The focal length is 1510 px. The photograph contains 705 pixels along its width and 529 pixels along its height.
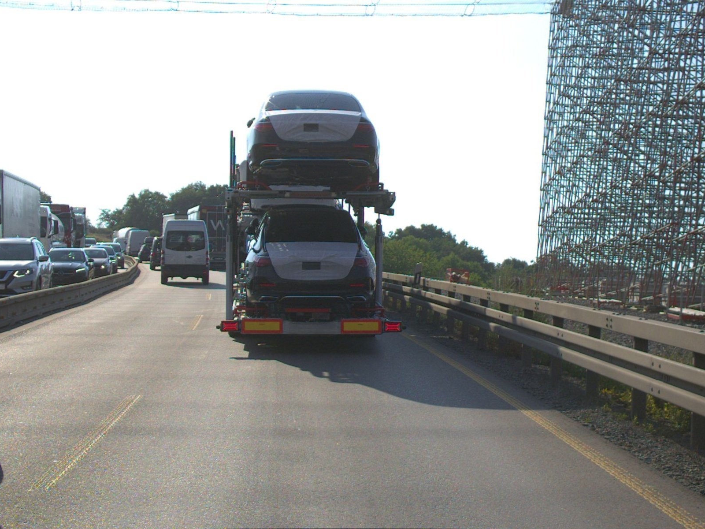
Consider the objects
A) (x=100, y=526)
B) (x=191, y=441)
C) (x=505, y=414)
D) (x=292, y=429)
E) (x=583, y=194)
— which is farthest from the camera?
(x=583, y=194)

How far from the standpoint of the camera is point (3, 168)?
1978 inches

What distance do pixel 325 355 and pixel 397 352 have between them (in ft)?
3.32

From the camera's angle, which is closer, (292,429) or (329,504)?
(329,504)

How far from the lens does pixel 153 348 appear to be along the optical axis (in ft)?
70.3

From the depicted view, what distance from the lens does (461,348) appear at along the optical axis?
22.3m

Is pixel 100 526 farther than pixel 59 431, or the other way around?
pixel 59 431

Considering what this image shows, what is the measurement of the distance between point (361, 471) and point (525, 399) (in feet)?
17.0

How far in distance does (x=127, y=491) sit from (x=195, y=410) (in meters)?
4.76

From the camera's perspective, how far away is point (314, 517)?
8481 mm

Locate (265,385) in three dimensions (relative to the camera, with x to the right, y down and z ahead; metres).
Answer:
(-0.94, 1.31, 16.43)

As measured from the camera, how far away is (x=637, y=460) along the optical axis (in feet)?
35.9

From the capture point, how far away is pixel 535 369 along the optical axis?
19.0 m

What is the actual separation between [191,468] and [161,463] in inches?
13.2

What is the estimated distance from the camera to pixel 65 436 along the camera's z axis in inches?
470

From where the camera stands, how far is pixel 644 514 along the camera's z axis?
343 inches

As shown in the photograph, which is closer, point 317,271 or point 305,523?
point 305,523

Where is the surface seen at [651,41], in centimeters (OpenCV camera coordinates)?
(1045, -774, 5281)

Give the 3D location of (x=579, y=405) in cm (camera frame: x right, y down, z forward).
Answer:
(220, 136, 1468)

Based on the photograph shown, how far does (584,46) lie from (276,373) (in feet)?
197

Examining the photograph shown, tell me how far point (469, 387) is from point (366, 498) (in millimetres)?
7262

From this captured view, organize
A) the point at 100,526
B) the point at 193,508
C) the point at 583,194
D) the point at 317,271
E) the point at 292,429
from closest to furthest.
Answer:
the point at 100,526 < the point at 193,508 < the point at 292,429 < the point at 317,271 < the point at 583,194

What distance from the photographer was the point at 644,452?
11.5 m
